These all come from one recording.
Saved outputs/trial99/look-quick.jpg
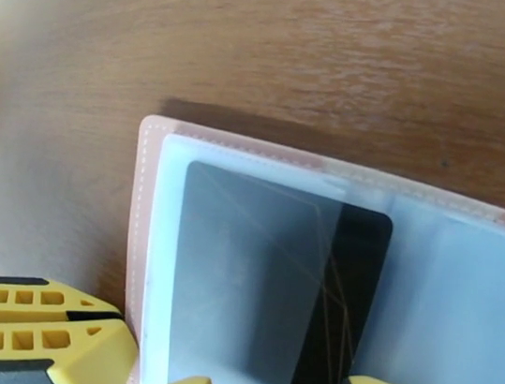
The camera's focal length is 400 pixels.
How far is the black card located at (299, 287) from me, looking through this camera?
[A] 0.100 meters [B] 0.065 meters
[A]
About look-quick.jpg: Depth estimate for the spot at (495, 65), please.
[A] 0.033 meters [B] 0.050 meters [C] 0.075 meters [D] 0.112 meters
[C]
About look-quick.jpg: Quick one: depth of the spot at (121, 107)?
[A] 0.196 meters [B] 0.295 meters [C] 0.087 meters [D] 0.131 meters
[D]
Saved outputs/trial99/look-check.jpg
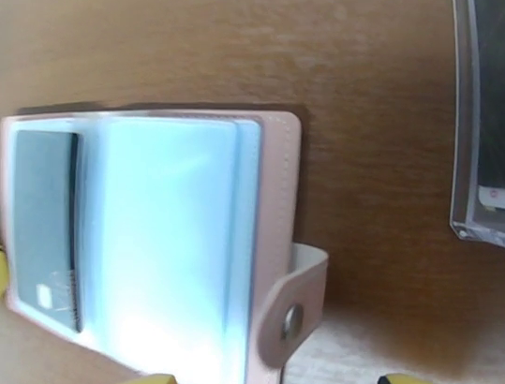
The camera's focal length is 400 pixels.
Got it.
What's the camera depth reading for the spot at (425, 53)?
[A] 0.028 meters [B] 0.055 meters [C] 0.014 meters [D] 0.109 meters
[D]
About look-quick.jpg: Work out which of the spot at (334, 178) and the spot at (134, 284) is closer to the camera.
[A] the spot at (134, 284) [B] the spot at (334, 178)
[B]
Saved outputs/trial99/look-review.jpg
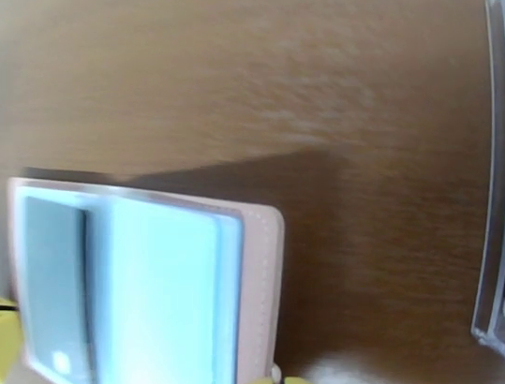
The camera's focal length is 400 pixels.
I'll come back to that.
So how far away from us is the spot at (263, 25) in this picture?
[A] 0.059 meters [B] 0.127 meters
[B]
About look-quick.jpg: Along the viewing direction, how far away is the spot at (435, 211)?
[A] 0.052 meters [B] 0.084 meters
[B]
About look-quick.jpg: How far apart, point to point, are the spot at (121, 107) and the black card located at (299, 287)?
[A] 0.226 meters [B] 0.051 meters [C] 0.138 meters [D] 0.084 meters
[D]
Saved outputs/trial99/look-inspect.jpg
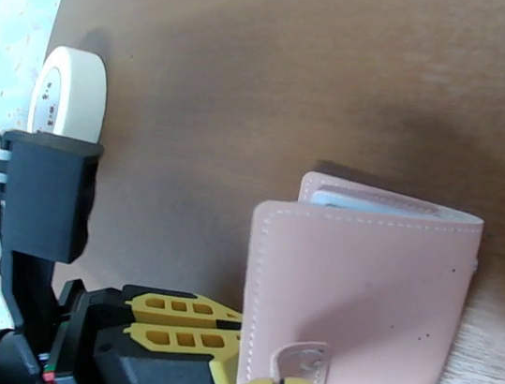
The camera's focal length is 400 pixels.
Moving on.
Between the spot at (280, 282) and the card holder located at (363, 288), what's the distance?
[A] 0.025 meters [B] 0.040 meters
[A]
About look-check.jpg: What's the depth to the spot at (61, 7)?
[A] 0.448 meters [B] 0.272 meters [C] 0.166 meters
[C]
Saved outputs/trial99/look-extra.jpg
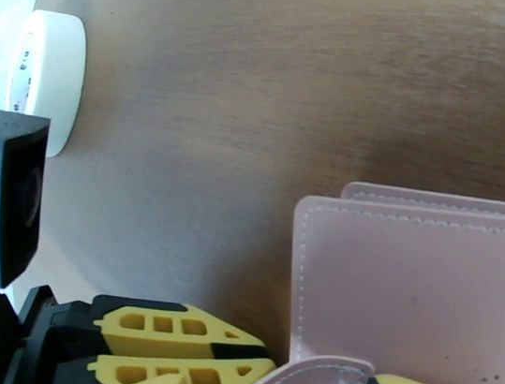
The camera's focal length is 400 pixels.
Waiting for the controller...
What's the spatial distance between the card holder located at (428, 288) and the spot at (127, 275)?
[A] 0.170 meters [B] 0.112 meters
[A]
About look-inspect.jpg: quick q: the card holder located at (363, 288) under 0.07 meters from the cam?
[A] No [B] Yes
[A]
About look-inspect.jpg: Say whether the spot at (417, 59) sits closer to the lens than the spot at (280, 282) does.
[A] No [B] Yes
[A]
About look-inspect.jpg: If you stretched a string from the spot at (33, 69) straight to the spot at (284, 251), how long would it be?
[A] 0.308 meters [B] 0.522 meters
[B]
